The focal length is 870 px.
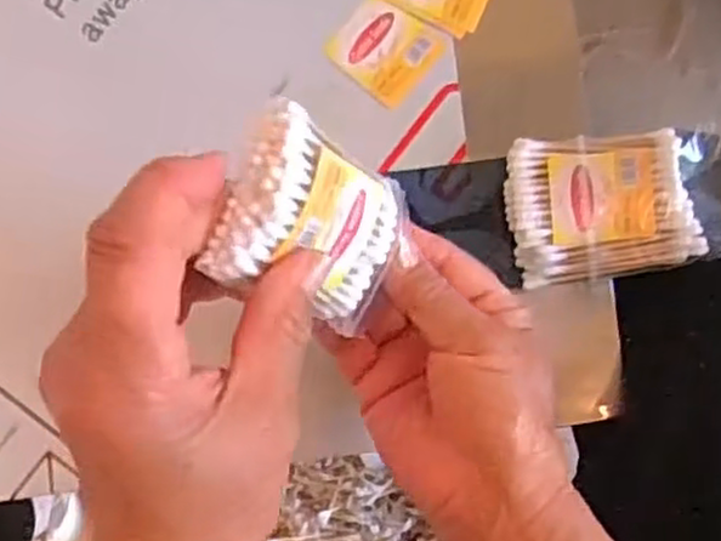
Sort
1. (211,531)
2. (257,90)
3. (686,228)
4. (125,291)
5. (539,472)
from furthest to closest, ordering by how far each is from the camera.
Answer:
(257,90), (686,228), (539,472), (211,531), (125,291)

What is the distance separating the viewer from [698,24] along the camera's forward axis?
863 millimetres

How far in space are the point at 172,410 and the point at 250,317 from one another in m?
0.044

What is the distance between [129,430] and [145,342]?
2.4cm

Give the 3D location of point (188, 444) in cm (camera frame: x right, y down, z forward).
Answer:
(-4.6, 4.7, 23.6)

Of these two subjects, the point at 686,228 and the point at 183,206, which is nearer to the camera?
the point at 183,206

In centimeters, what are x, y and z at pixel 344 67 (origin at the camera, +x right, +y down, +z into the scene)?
(-0.7, -9.2, 41.1)

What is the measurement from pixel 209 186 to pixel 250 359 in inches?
1.99

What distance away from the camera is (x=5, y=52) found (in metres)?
0.426

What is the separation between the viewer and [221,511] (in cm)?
24.7

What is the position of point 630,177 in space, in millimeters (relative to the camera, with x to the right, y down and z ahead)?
(116, -40, 370)

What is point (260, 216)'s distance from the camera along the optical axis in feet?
0.864

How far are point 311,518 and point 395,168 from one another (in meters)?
0.471

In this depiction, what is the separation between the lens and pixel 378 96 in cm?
40.8

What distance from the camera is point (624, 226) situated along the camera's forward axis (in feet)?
1.212

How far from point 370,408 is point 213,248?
0.111m

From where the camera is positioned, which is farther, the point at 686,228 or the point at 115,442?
the point at 686,228

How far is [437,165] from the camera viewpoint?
0.403 meters

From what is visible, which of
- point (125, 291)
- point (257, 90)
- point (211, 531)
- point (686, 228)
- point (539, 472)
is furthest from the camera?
point (257, 90)

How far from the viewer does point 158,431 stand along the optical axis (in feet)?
0.758

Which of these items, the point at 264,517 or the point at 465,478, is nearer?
the point at 264,517

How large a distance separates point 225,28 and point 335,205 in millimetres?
170

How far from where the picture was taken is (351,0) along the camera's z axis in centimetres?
41.6
